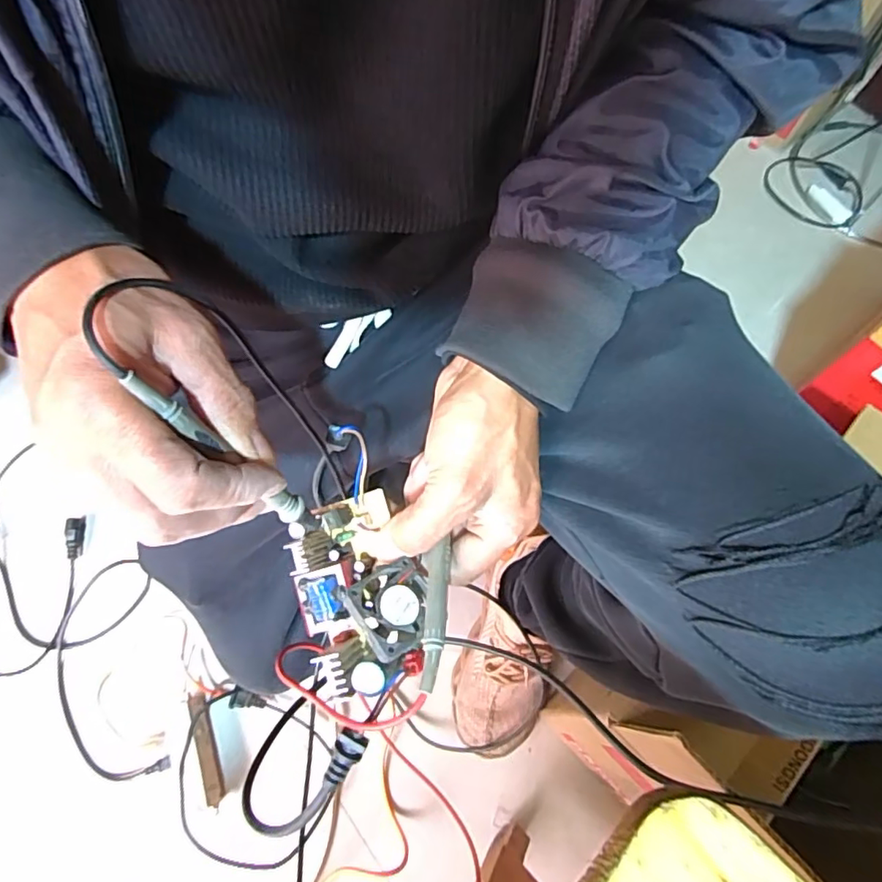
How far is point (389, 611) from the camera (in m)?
0.272
